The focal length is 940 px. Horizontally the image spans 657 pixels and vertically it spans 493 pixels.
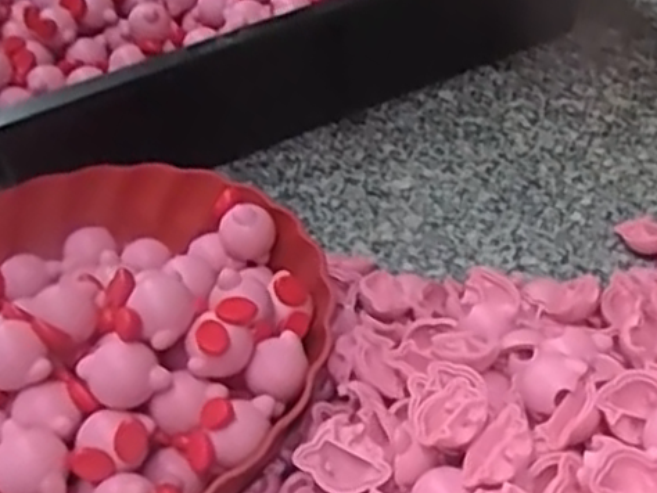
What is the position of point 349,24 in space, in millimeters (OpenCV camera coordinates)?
(14, -137, 581)

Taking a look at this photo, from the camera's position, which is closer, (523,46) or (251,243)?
(251,243)

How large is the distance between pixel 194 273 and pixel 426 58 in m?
0.265

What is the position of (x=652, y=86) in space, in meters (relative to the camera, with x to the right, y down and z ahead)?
(0.218, -0.108, 0.621)

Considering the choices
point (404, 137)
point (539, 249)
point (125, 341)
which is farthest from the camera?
point (404, 137)

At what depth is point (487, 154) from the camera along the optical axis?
586 mm

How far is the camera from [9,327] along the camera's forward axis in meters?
0.397

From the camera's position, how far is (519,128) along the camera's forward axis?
604mm

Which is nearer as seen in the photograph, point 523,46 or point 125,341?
point 125,341

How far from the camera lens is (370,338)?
17.19 inches

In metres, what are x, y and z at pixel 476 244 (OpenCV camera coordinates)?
(0.084, -0.001, 0.531)

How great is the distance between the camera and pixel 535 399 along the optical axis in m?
0.377

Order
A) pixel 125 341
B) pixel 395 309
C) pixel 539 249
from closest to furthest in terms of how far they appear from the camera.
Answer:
1. pixel 125 341
2. pixel 395 309
3. pixel 539 249

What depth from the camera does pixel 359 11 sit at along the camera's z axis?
58.3cm

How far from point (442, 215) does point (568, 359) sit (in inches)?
7.19

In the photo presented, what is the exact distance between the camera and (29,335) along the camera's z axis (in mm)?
402

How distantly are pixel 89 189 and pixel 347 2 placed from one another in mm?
190

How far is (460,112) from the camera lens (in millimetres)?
622

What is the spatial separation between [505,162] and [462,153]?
0.029 meters

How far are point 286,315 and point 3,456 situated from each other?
0.138 metres

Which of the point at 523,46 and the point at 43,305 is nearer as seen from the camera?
the point at 43,305

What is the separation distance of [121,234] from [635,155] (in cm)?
31.1

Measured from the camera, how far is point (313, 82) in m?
0.596
